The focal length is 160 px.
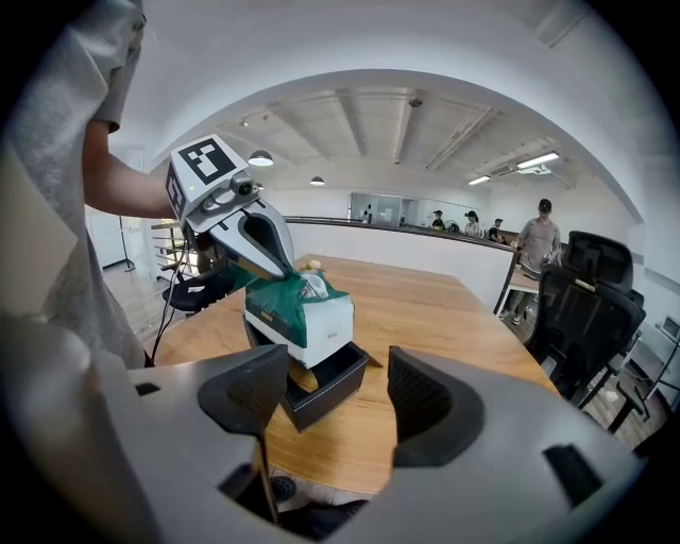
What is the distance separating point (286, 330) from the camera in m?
0.160

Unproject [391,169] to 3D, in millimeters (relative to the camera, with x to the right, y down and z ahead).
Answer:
(1707, -3491, 5023)

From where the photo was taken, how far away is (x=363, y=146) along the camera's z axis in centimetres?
436.6

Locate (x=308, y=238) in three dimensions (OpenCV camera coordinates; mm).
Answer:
(-247, -216, 1131)

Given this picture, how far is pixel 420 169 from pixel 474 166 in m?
1.920

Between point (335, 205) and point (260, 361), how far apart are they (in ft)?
19.965

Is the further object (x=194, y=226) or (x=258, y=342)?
(x=258, y=342)

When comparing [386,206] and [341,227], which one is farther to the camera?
[386,206]

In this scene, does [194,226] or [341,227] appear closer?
[194,226]

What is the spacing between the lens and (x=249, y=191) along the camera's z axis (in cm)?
17.4

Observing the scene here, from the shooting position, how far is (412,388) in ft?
0.201

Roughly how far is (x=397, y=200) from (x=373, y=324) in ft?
19.265

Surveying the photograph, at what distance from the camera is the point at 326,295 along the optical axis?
0.179 metres

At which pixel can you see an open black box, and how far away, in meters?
(328, 395), 0.177 meters

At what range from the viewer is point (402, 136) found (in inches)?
138.43

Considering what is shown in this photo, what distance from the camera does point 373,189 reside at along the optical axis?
5.340 m

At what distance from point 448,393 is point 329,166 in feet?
21.314

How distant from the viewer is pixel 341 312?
0.189 m
